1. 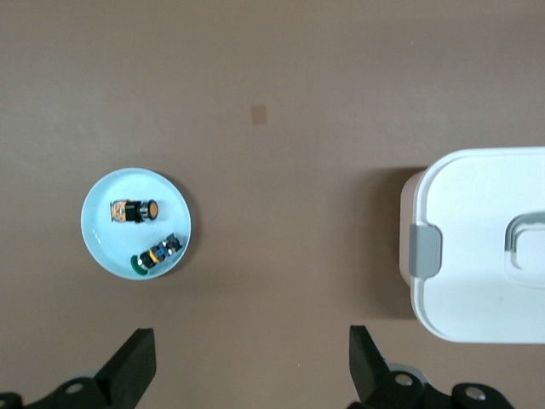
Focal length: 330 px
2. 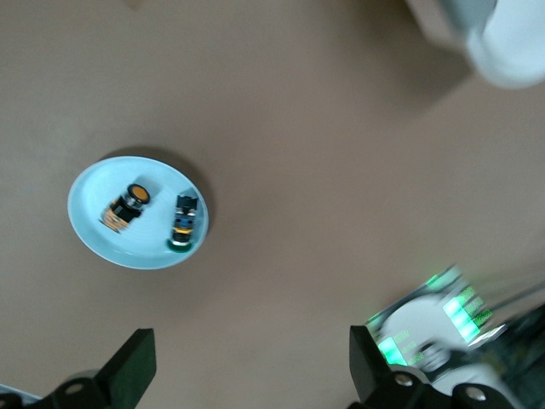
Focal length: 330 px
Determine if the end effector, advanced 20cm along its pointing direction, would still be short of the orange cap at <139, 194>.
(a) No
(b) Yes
b
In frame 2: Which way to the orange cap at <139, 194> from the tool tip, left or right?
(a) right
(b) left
b
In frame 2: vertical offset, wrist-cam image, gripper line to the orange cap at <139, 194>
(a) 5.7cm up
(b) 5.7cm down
a
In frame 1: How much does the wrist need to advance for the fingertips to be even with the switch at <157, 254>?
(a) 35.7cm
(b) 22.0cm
a
